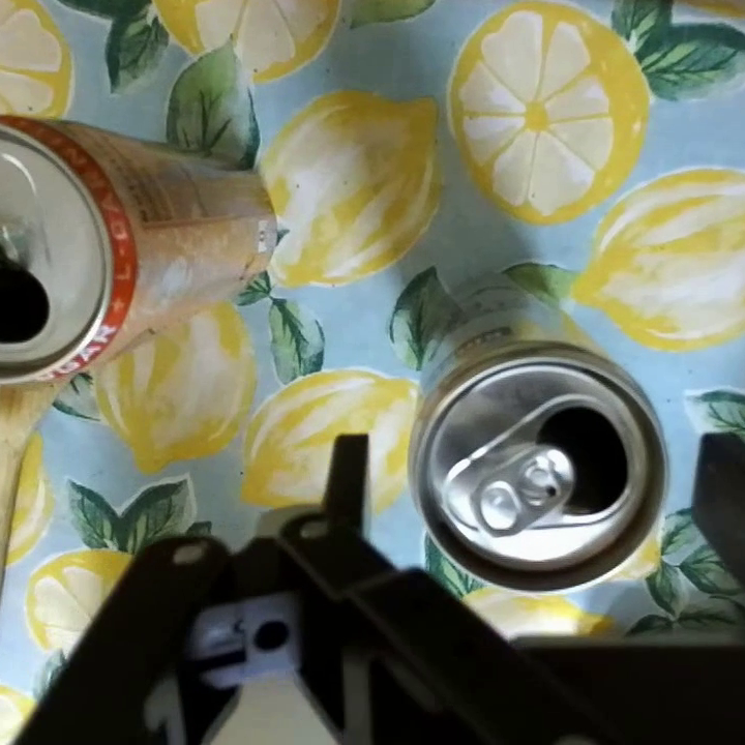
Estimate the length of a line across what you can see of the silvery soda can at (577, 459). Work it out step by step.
Physical size ≈ 5.6 cm
Edge pixels: (422, 402), (663, 491)
Size in the image = √((663 - 422)² + (491 - 402)²) = 257 px
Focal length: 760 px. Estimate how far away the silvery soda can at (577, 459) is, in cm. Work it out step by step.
Depth = focal length · physical size / size in the image = 760 · 5.6 / 257 = 16.6 cm
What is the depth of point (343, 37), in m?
0.29
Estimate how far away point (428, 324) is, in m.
0.31
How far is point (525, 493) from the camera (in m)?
0.16
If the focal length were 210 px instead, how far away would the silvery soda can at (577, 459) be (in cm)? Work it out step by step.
Depth = focal length · physical size / size in the image = 210 · 5.6 / 257 = 4.6 cm
